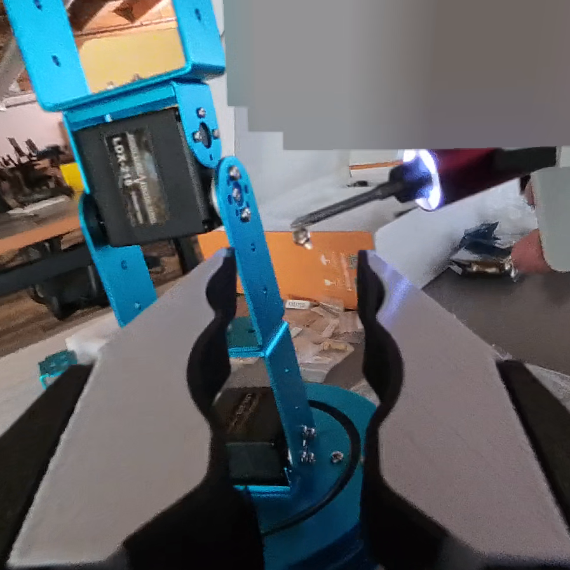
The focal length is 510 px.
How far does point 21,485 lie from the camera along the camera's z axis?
7.1 centimetres

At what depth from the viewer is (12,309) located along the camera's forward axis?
382.4 cm

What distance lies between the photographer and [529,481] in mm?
69

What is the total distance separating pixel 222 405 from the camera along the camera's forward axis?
0.757 ft

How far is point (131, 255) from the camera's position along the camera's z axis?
0.200 meters

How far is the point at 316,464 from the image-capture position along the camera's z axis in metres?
0.219

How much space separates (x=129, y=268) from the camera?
19.9 cm

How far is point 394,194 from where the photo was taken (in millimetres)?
142
